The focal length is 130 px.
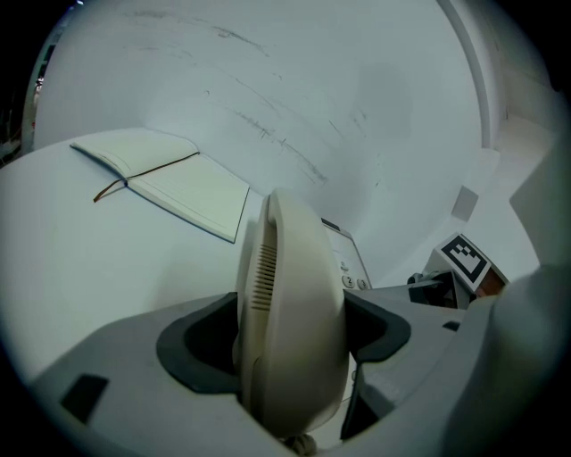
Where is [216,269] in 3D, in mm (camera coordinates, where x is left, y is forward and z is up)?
(69, 122, -41)

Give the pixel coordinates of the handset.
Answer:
(300,268)

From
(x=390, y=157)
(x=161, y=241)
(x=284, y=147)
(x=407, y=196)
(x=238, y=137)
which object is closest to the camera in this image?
(x=161, y=241)

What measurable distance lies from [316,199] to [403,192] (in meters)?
0.387

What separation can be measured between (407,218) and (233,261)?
744mm

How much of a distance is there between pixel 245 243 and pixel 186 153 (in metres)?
0.225

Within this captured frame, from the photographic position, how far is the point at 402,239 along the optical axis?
0.605m

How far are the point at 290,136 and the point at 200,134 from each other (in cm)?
21.3

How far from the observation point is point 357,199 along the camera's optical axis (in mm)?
417

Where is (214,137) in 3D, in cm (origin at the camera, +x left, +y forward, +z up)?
(16.6, 25.7, 20.8)

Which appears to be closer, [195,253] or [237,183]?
[195,253]

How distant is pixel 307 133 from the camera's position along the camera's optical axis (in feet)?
0.939

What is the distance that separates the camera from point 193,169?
0.202 m

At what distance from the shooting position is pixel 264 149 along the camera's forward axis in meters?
0.295

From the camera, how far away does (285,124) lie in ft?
0.881

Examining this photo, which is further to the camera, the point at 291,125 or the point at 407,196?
the point at 407,196

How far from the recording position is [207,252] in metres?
0.128

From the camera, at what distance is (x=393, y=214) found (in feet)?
1.598
